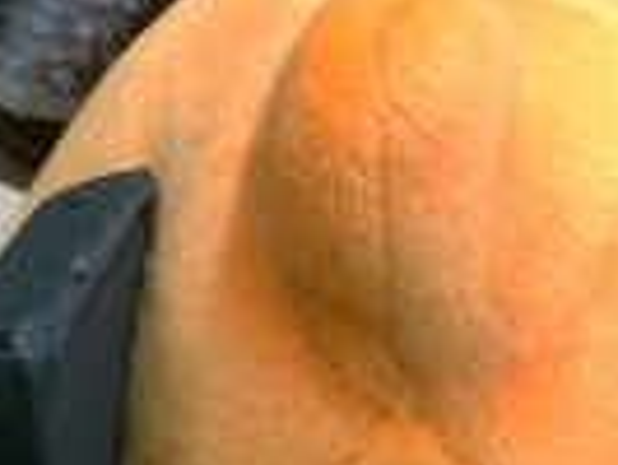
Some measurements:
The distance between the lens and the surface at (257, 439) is 8 centimetres.
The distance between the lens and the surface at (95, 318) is 8 centimetres.
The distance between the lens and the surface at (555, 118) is 8 centimetres.
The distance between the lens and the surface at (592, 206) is 8 centimetres.
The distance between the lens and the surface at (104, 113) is 10 centimetres.
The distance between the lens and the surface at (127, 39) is 13 centimetres.
